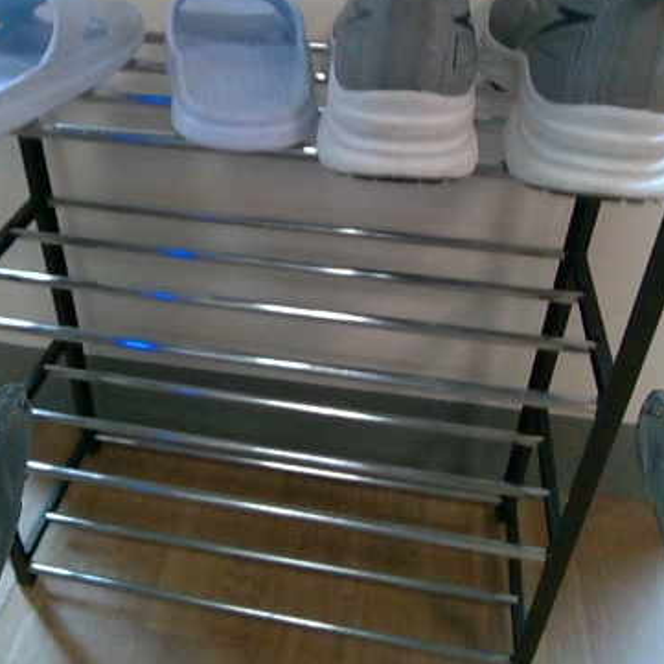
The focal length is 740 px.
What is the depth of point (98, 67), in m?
0.425
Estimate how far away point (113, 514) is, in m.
0.770
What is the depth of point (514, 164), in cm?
34.7
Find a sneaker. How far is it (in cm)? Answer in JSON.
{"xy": [398, 113], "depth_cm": 32.6}
